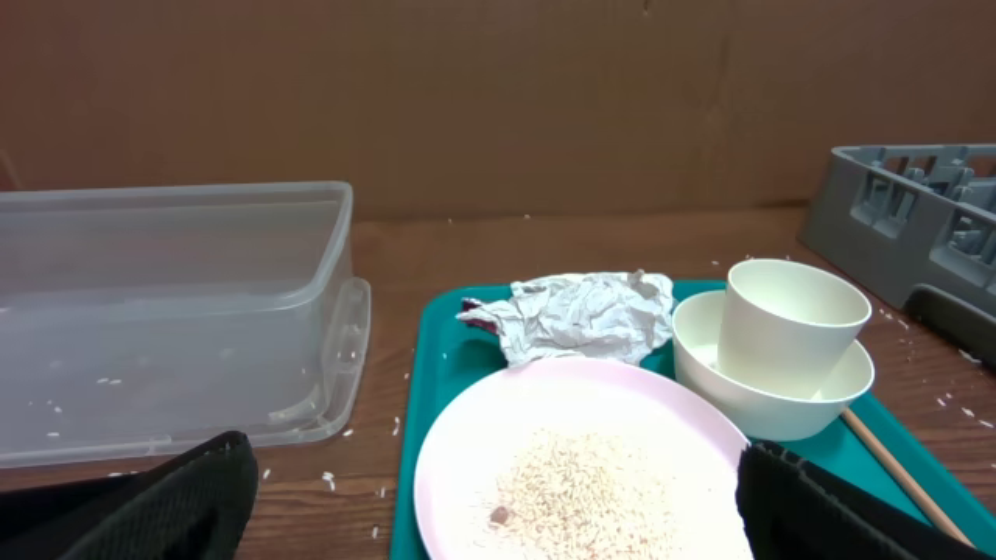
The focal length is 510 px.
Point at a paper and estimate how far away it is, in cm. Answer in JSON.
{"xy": [596, 316], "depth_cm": 35.2}
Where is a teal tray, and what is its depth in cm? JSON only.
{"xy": [444, 375], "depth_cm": 36.3}
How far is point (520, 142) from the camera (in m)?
0.579
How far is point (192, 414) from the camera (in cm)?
29.9
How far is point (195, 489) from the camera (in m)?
0.077
